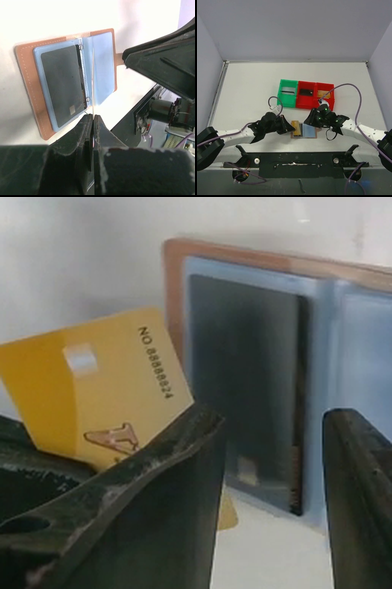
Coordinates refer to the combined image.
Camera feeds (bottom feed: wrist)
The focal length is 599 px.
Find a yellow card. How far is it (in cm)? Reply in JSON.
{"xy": [99, 384], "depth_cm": 18.4}
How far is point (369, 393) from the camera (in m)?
0.19
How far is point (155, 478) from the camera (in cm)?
9.1
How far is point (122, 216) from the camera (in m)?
0.24
